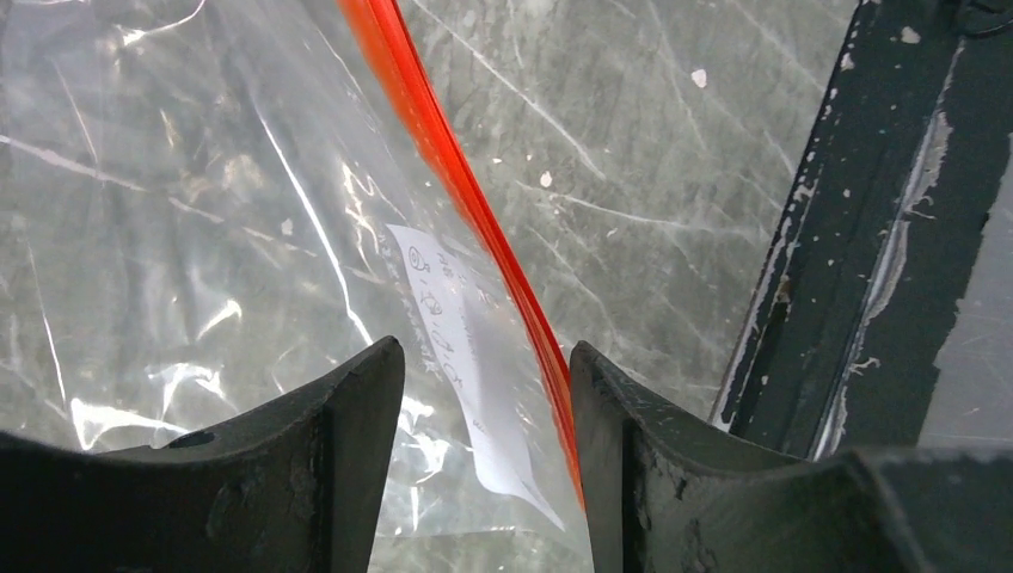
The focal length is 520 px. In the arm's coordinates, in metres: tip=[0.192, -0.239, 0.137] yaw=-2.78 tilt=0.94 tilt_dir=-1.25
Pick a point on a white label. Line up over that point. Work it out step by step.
White label: pixel (441, 281)
Spot straight below the gripper: (481, 333)
Error right in the picture ≈ -0.021 m
Error up in the picture ≈ 0.028 m
Picture right, in the arm's axes = (cos(yaw), sin(yaw)) = (cos(-2.78), sin(-2.78)) = (-0.935, -0.354)
Picture up, in the arm's axes = (-sin(yaw), cos(yaw)) = (0.354, -0.935)
Move = error right · picture right + error up · picture up = -0.021 · (-0.935, -0.354) + 0.028 · (0.354, -0.935) = (0.030, -0.019) m
Goal = tip + move = (0.192, -0.239) + (0.030, -0.019) = (0.222, -0.258) m
Length of the move = √(0.030² + (-0.019)²) = 0.036 m
Lined up already (within 0.02 m)? 0.036 ≥ 0.02, so no
